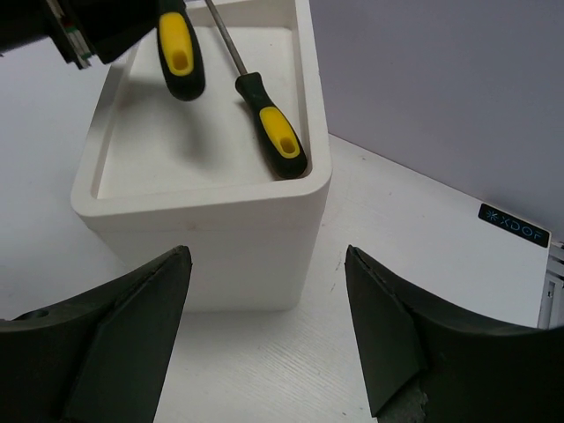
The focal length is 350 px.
Range to the spot at (56, 120)?
Answer: 62.8 cm
Give the depth of the spot at (374, 63) relative to the camera.
Answer: 49.2 cm
Could you estimate how far the spot at (294, 390) is from the camera?
Answer: 41.6 cm
